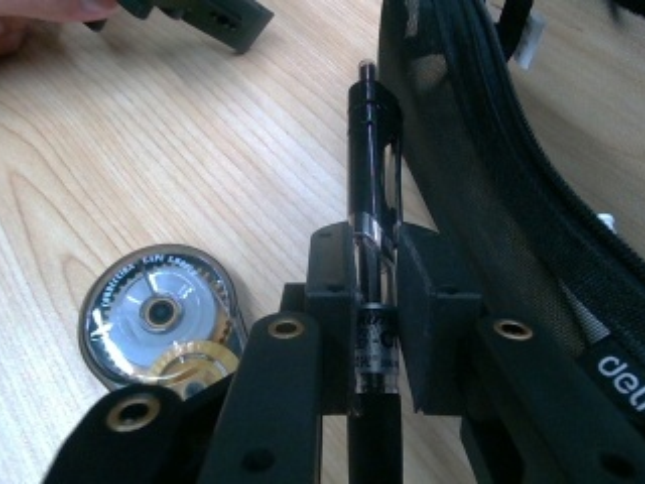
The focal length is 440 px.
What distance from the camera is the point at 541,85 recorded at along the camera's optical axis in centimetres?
22.1

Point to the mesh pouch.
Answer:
(547, 182)

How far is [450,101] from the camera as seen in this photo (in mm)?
120

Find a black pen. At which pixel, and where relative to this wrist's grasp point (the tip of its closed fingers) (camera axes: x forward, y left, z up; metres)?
(371,152), offset (0.017, -0.004, 0.033)

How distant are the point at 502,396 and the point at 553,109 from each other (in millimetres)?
196

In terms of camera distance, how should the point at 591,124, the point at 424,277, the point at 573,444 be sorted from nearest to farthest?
the point at 573,444 → the point at 424,277 → the point at 591,124

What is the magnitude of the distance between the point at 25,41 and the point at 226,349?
0.644 feet

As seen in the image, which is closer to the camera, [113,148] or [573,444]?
[573,444]

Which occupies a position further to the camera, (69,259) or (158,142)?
(158,142)

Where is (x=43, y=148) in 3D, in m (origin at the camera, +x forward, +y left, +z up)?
(0.186, 0.118, 0.040)

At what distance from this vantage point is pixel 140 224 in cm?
16.9

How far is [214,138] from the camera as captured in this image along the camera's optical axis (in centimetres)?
19.3

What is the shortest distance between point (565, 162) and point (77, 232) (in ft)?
0.680

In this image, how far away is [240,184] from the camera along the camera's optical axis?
18.1 cm

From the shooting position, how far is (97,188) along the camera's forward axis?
0.580 feet

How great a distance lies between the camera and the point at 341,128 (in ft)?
0.654

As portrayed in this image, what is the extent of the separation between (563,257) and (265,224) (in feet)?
0.365

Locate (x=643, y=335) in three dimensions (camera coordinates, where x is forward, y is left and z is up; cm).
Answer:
(7.5, -5.6, -1.6)

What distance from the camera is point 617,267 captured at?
0.259 feet
